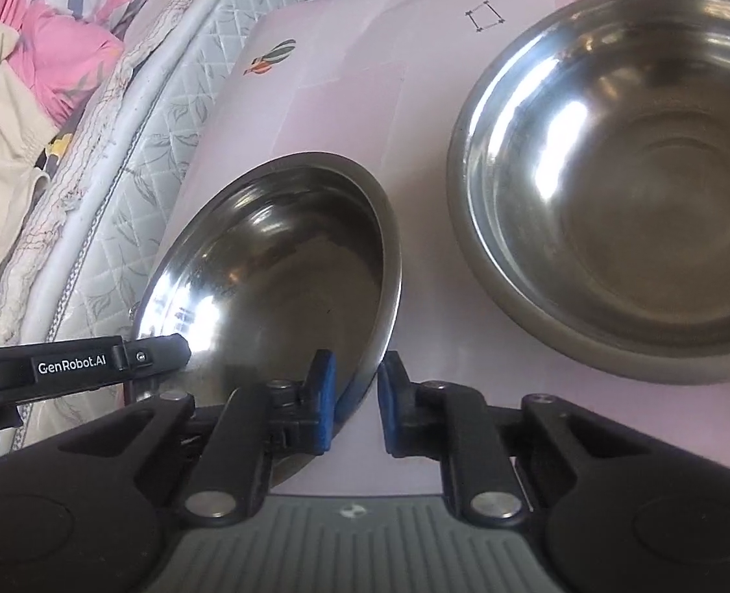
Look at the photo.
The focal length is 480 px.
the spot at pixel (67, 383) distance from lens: 7 inches
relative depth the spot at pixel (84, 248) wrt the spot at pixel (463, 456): 18 inches
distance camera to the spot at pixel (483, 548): 2 inches
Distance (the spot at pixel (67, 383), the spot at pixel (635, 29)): 11 inches
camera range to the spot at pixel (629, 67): 7 inches
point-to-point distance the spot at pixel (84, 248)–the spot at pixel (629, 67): 24 inches
